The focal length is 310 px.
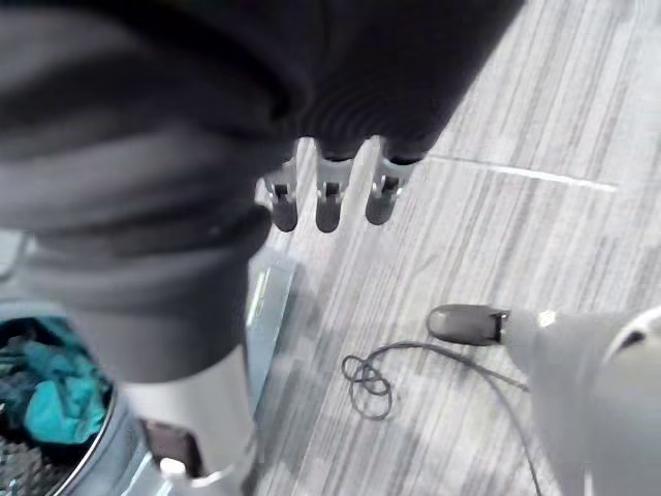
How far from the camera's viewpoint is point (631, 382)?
4.97 inches

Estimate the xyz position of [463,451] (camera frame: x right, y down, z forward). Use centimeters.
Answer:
(23.6, 32.0, 52.0)

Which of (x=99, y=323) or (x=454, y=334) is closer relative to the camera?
(x=99, y=323)

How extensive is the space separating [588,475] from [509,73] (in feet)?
2.025

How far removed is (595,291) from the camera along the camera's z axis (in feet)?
1.559

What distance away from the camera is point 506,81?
54.0cm

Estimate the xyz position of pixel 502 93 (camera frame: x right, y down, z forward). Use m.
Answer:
(0.314, -0.289, 0.541)

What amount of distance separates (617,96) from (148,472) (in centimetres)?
87.8

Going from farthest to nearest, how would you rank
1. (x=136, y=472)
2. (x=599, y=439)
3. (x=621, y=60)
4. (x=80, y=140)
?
1. (x=621, y=60)
2. (x=136, y=472)
3. (x=599, y=439)
4. (x=80, y=140)

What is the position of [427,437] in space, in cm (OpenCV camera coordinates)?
(18.2, 30.8, 53.9)

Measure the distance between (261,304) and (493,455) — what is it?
1.496 feet

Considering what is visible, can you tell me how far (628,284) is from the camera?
0.461 metres

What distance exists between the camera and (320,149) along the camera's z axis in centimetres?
11.0

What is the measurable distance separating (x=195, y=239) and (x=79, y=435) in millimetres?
468

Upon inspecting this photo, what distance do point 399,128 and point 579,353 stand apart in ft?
0.556

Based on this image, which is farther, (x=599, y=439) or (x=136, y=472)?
(x=136, y=472)

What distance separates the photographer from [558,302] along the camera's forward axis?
1.612ft

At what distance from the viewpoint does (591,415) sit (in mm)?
142

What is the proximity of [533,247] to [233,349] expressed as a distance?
0.573 metres

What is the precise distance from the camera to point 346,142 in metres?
0.089

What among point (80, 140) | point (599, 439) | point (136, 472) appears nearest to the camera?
point (80, 140)

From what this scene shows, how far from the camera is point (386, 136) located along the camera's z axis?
0.308 ft

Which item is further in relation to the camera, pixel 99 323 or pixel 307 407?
pixel 307 407
